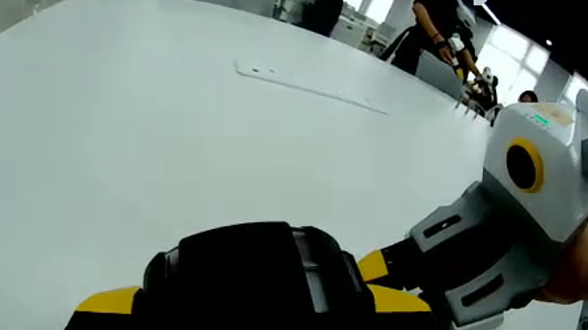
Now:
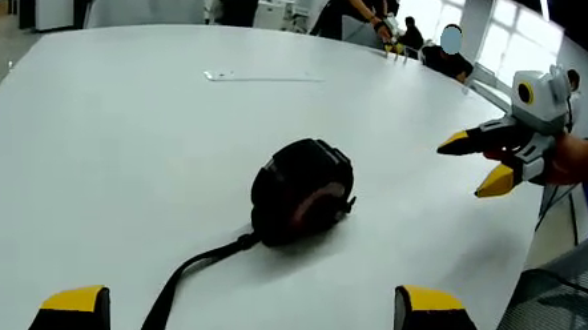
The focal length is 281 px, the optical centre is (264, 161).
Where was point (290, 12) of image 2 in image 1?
[370, 37]
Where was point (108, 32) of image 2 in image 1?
[166, 1]
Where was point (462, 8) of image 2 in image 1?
[537, 77]
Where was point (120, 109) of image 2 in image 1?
[104, 78]
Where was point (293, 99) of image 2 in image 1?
[333, 122]
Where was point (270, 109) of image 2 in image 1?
[295, 128]
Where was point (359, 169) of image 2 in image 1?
hidden
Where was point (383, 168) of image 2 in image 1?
hidden
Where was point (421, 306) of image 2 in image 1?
on the gripper
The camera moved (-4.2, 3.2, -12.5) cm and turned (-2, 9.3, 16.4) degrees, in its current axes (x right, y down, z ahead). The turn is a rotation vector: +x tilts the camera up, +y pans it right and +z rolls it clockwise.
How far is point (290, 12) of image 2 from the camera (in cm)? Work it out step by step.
Same point in image 1: (370, 37)
Lens distortion: too large to triangulate
Depth ≈ 442.8 cm
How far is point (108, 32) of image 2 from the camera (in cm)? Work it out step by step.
Same point in image 1: (166, 1)
Lens distortion: too large to triangulate
Depth ≈ 75.7 cm
